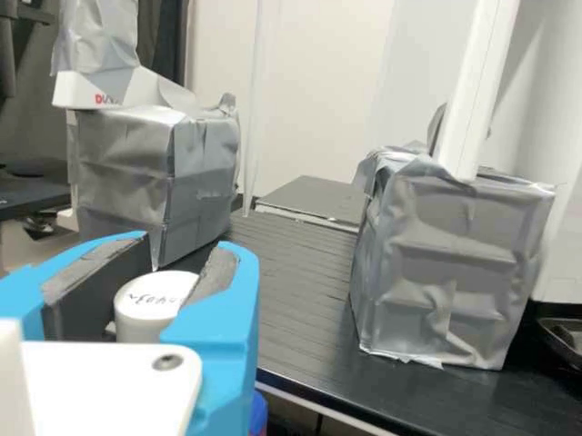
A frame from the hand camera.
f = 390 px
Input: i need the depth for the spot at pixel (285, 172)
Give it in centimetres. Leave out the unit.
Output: 114.6
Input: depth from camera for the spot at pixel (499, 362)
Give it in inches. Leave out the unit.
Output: 9.5
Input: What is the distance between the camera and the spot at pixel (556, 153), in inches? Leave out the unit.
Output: 9.4
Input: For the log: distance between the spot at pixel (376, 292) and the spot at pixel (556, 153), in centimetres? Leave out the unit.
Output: 13.5
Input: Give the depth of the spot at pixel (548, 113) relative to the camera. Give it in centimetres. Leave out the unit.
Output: 24.8
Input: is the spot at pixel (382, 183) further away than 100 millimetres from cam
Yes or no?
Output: Yes.
